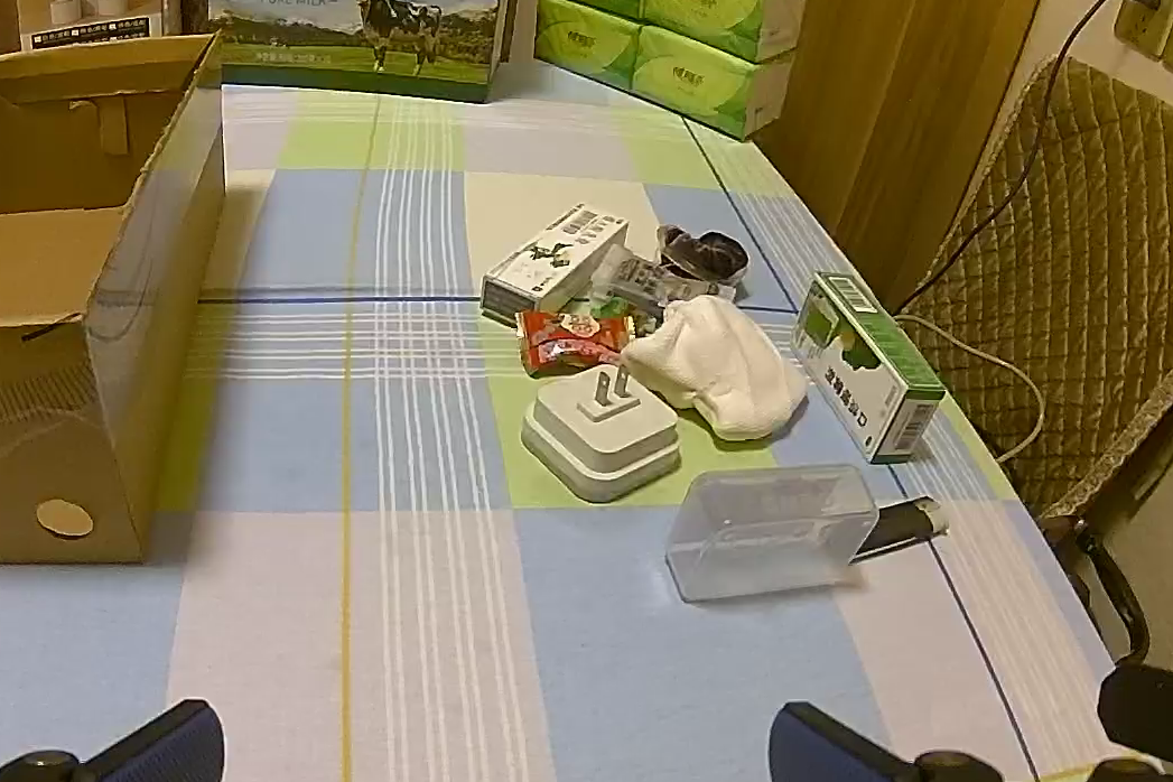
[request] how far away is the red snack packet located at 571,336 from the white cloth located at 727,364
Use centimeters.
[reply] ~8.8 centimeters.
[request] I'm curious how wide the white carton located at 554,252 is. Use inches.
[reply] ~1.9 inches.
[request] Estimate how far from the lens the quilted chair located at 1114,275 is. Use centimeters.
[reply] ~70.9 centimeters.
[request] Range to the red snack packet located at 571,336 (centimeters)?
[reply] ~46.0 centimeters.
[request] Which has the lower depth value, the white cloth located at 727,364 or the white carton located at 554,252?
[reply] The white cloth.
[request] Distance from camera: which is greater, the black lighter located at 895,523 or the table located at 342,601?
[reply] The black lighter.
